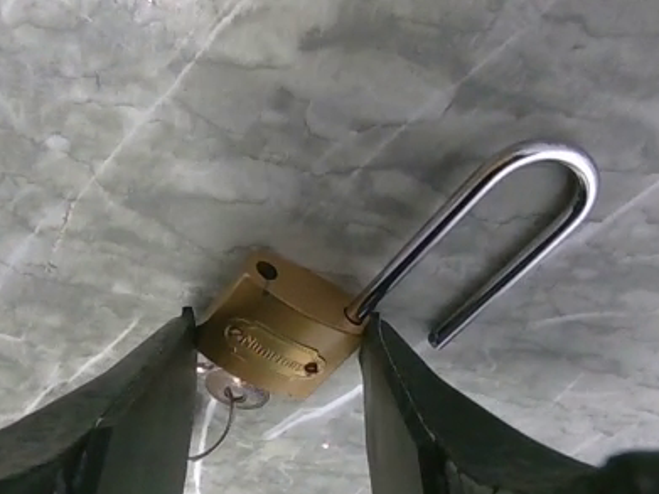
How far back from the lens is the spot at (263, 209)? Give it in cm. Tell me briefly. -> Relative to the camera, the spot at (263, 209) sits at a depth of 13.2cm.
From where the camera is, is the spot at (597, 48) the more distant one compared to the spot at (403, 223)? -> no
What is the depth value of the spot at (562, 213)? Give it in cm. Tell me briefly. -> The camera sees the spot at (562, 213) at a depth of 12.7cm.
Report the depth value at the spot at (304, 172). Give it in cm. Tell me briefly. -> In camera coordinates, the spot at (304, 172) has a depth of 12.6cm.
